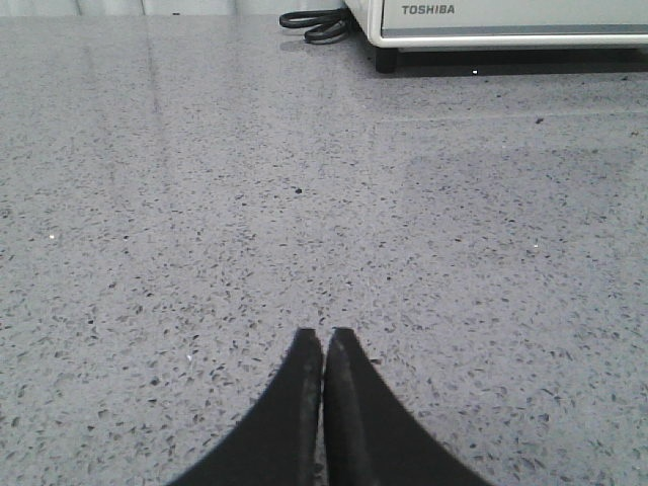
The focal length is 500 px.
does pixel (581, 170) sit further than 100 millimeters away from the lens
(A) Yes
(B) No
A
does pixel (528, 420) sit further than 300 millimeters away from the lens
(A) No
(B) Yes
A
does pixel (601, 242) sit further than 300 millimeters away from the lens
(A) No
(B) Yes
A
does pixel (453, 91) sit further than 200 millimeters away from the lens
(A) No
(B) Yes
B
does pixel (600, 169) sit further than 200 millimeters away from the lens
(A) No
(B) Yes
B
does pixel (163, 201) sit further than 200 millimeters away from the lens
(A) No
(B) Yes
B
